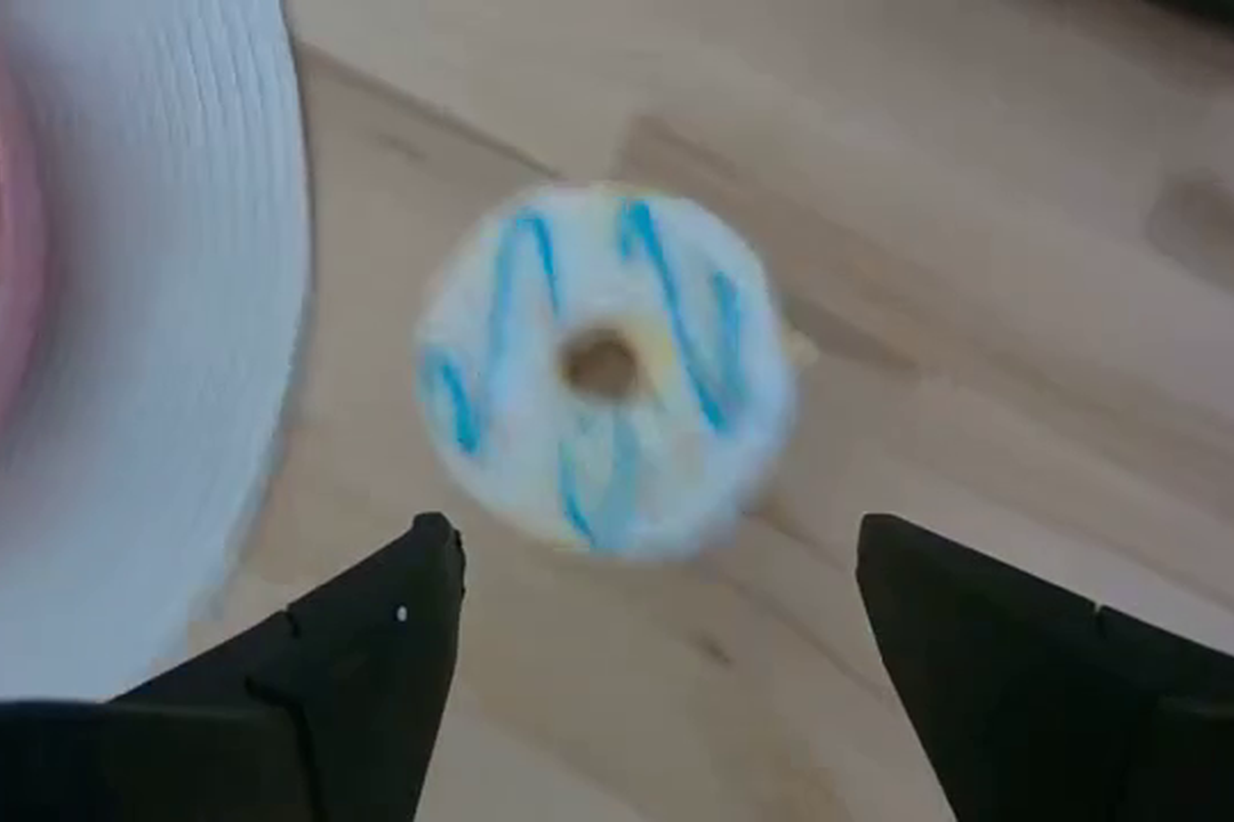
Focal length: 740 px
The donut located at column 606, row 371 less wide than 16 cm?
yes

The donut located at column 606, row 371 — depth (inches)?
6.2 in

